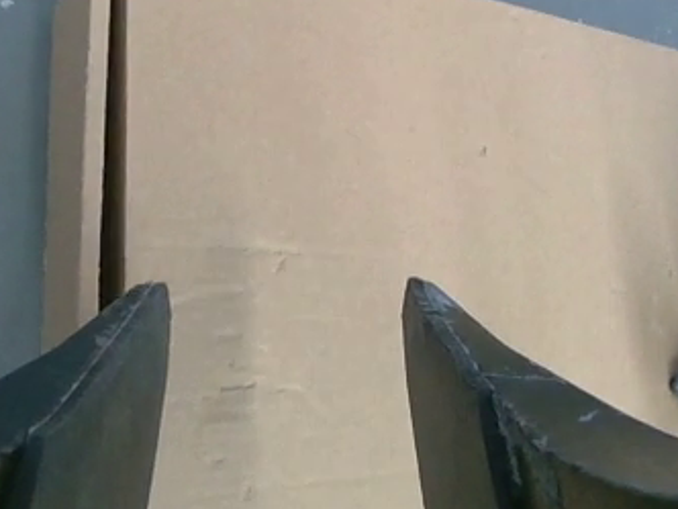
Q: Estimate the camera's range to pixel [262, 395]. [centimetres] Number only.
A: 21.0
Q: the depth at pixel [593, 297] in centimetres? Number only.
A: 28.7
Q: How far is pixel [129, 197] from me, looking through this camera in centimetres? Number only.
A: 19.5
